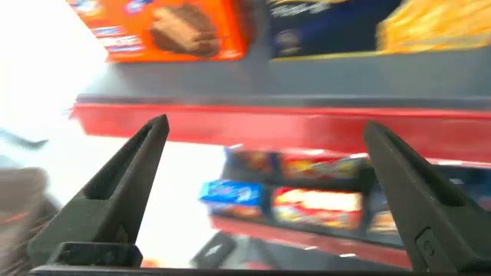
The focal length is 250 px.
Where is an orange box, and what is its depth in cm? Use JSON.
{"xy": [147, 30], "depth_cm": 23.3}
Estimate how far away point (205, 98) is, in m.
0.22
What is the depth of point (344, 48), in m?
0.20
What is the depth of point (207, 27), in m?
0.21
